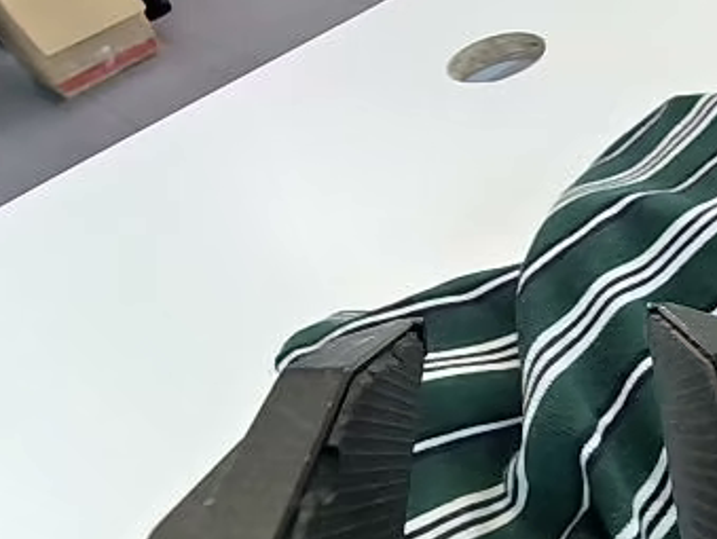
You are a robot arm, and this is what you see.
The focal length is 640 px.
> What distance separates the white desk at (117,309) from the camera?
0.31 meters.
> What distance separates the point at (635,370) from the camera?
0.16 meters.
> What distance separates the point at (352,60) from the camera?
0.43 meters.
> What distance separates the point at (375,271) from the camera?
0.26 meters.
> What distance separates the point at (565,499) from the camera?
0.15 meters.
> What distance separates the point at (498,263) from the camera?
0.24 meters.
